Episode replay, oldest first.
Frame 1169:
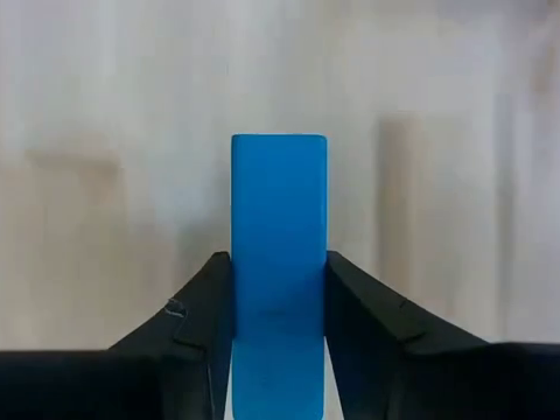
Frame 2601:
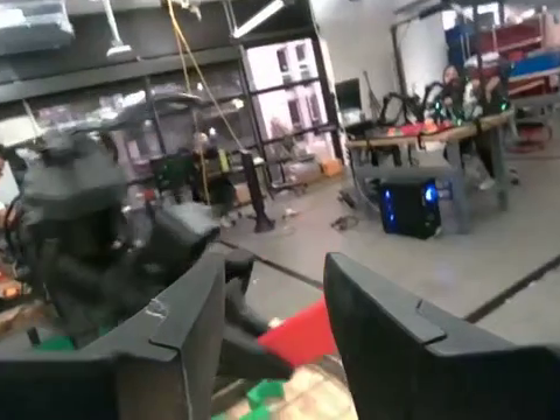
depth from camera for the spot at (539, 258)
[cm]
That's 264.0 cm.
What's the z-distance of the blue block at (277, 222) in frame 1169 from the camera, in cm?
Roughly 9.1 cm.
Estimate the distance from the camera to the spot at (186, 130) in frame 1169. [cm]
Depth: 13.1 cm.
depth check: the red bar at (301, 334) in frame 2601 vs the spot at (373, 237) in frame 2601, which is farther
That would be the spot at (373, 237) in frame 2601.
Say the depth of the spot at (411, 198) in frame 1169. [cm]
The depth is 14.0 cm.
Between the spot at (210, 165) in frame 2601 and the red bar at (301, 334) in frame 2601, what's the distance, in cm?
459.3 cm or so.
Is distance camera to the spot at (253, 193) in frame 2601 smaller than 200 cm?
No.
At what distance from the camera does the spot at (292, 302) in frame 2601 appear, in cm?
I'd estimate 276.9 cm.
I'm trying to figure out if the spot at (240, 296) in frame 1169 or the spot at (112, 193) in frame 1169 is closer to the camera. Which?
The spot at (240, 296) in frame 1169 is in front.
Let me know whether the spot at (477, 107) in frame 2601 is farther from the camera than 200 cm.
Yes.
